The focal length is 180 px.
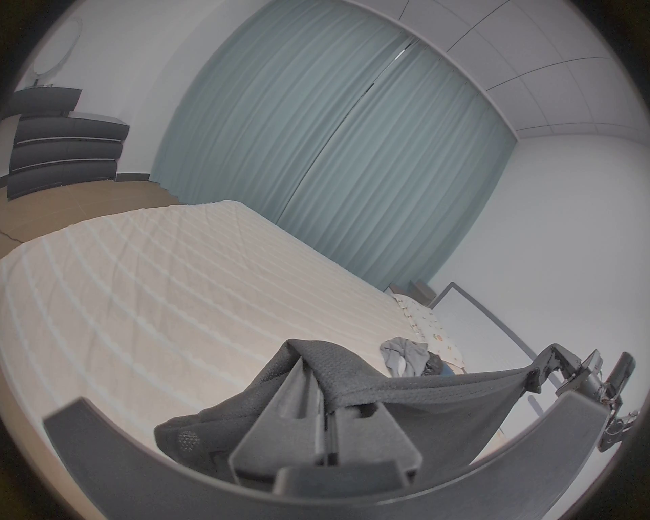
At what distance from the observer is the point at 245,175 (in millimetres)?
1417

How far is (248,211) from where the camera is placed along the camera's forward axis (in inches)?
45.72

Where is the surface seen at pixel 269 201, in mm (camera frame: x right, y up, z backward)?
(-487, 526, -1499)

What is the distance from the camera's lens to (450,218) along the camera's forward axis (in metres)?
1.54

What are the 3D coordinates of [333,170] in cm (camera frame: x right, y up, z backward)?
(7.9, 76.4, -141.0)

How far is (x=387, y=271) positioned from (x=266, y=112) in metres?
1.90

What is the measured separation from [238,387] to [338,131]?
1705 millimetres

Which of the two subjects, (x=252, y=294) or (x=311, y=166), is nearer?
(x=252, y=294)

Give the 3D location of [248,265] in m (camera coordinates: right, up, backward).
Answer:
(-0.285, -0.022, -0.634)

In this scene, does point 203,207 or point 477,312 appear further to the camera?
point 477,312

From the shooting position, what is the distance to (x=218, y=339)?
32.6 centimetres

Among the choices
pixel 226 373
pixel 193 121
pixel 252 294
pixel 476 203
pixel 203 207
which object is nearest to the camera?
pixel 226 373

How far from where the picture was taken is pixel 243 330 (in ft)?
1.28

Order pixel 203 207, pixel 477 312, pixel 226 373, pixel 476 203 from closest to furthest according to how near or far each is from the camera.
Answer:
pixel 226 373 < pixel 203 207 < pixel 477 312 < pixel 476 203

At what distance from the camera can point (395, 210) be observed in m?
1.52

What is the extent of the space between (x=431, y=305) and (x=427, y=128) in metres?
1.70

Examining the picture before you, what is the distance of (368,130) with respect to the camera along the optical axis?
1.28 metres

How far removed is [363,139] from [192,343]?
169.3cm

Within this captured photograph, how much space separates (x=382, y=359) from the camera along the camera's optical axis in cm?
61.2

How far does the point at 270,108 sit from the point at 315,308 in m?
1.67

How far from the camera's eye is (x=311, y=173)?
1419 millimetres

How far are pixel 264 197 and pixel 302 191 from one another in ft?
1.15
